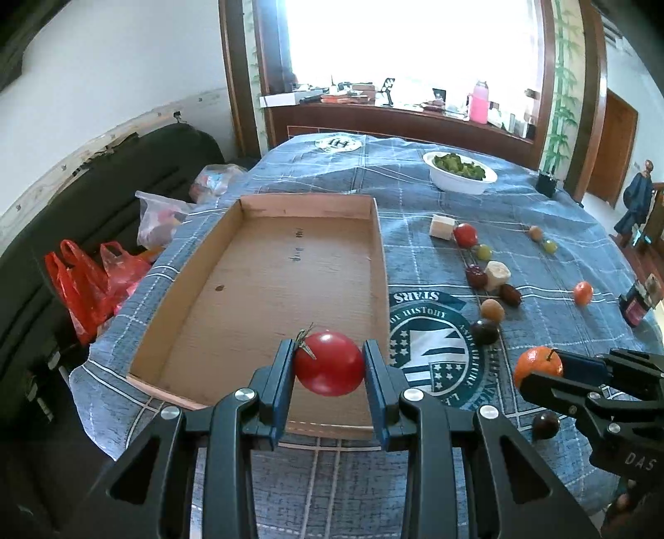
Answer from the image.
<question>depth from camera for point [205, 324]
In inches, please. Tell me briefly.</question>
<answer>Depth: 9.2in.</answer>
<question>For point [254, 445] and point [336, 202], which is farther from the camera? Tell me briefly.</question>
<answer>The more distant is point [336, 202].</answer>
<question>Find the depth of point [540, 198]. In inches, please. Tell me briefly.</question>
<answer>16.8in from the camera.</answer>
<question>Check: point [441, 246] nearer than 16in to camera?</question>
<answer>yes</answer>
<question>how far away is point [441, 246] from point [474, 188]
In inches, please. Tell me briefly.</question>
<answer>Close to 6.7in.</answer>
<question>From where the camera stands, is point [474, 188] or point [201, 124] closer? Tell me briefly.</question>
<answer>That would be point [474, 188].</answer>
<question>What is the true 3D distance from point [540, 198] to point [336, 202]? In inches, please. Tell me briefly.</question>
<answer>19.8in or so.</answer>
